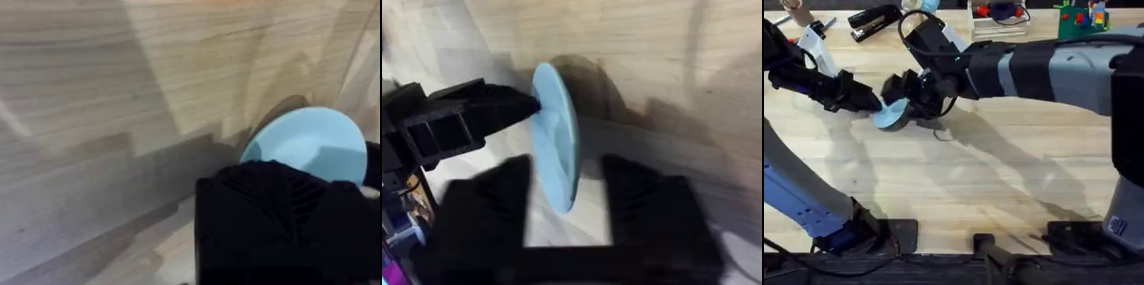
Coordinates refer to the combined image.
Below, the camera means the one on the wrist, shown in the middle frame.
distance from camera to point column 425, row 198 (cm): 115.7
Euclidean point column 566, row 108–point column 566, row 139 (cm): 2.5
depth reading for point column 554, row 122 (cm): 22.6
